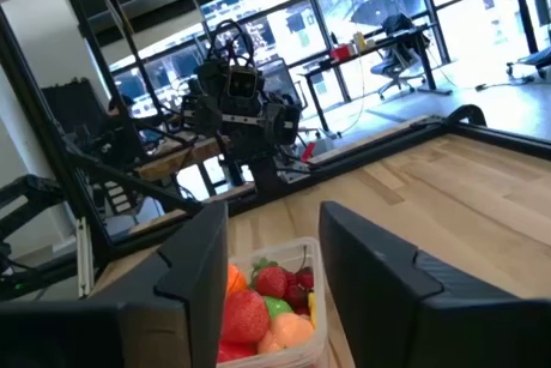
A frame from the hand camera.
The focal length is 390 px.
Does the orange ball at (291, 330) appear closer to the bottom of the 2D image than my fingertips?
Yes
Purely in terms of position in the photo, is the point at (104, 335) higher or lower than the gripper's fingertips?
Lower
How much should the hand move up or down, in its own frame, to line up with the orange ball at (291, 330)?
Down by 7.6 in
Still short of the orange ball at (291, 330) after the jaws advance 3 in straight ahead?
Yes
